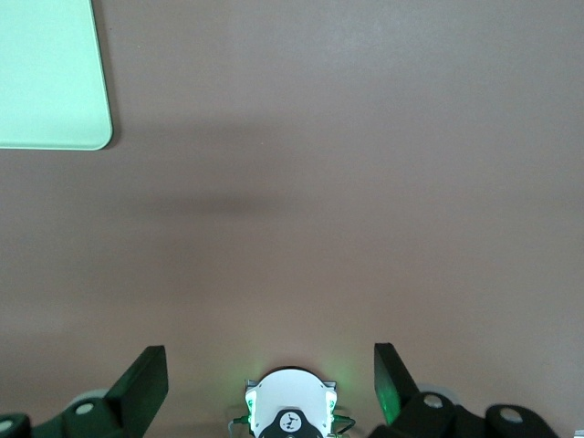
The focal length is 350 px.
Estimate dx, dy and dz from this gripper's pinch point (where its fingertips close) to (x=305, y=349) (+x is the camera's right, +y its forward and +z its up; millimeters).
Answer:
(32, 524, -193)

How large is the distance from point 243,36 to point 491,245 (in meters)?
0.516

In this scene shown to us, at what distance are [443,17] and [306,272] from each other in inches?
17.00

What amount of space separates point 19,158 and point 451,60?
0.662 meters

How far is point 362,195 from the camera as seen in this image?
56.6cm

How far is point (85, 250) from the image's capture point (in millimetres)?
607

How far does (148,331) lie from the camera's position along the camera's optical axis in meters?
0.673

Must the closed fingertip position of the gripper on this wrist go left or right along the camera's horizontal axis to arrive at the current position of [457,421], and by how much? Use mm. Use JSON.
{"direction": "right", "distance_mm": 57}

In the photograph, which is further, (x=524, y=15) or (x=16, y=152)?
(x=16, y=152)

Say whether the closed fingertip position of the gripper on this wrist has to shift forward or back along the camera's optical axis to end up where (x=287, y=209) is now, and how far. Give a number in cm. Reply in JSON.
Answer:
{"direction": "forward", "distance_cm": 41.2}

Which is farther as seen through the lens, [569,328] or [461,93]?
[569,328]

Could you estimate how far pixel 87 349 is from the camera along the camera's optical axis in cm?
69.1

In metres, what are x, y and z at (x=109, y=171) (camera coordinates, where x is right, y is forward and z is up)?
(-0.290, 0.553, 0.078)

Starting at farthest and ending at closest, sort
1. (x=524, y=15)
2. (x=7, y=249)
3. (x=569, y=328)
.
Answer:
(x=569, y=328) > (x=7, y=249) > (x=524, y=15)

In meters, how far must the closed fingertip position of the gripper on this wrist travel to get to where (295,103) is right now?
0.418

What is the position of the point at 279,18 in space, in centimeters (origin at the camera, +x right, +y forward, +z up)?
(-2.0, 47.1, 27.1)

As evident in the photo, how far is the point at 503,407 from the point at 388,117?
475 millimetres

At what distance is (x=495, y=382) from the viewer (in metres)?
0.718

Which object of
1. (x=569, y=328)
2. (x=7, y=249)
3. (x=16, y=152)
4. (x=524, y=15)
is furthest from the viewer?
(x=569, y=328)

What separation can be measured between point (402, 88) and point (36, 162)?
56.9 centimetres

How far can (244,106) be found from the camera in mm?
514

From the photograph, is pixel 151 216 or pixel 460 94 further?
pixel 151 216

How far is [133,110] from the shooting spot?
0.517m

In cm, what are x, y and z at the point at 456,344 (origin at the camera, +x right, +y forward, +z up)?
(31.5, 68.0, -24.1)

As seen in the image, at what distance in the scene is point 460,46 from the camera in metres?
0.482

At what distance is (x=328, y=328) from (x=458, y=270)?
0.257 meters

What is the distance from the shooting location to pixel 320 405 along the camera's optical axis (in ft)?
2.199
